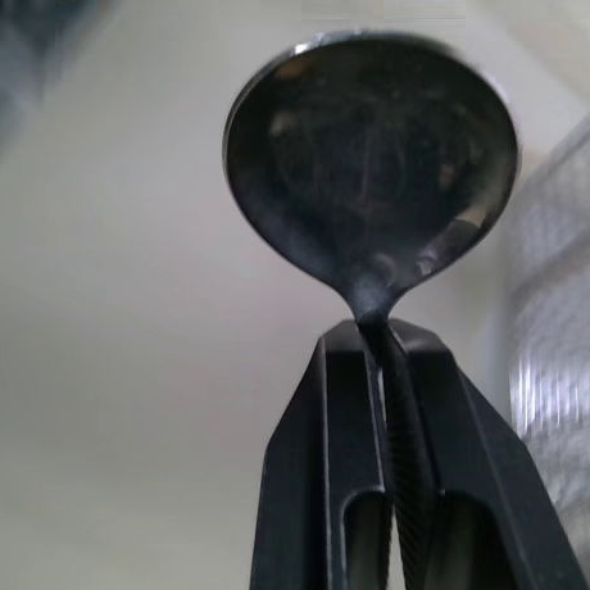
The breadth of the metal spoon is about 1.9 in.
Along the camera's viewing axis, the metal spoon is 3.5 in out.
